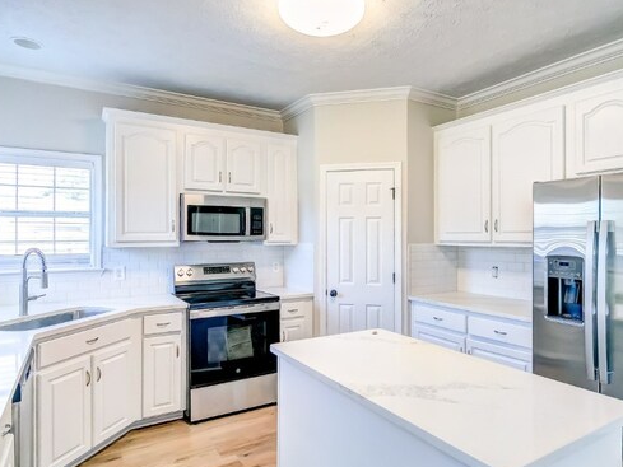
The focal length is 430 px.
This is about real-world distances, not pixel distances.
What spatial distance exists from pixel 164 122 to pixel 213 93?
0.54 metres

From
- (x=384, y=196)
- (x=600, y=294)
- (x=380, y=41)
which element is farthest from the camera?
(x=384, y=196)

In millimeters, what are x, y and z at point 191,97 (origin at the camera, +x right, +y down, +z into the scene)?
(-1043, -1192, 3853)

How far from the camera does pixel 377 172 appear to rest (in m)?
3.63

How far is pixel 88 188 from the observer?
3549 mm

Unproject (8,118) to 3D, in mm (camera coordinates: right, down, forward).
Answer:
(-2192, -831, 3250)

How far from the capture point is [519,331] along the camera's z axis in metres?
2.73

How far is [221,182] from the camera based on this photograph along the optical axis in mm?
3681

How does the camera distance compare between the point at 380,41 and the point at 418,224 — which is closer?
the point at 380,41

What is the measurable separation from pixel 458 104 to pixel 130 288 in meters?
3.27

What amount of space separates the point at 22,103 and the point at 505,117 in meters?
3.55

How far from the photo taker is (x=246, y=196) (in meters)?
3.79

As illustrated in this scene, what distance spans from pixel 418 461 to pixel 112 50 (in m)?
3.00

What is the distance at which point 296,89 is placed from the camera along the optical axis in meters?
3.63

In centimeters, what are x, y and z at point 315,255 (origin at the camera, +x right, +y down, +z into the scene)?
(4, 19, 376)

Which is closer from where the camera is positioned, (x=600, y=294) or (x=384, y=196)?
(x=600, y=294)

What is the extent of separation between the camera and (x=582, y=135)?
266 centimetres

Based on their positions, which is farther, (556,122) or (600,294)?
(556,122)

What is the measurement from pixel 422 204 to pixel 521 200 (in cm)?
84

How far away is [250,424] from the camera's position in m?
3.25

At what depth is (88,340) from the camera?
271cm

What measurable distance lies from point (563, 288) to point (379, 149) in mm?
1832

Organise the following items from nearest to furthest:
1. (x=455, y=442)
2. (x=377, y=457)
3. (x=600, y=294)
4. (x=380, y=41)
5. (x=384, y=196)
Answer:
1. (x=455, y=442)
2. (x=377, y=457)
3. (x=600, y=294)
4. (x=380, y=41)
5. (x=384, y=196)
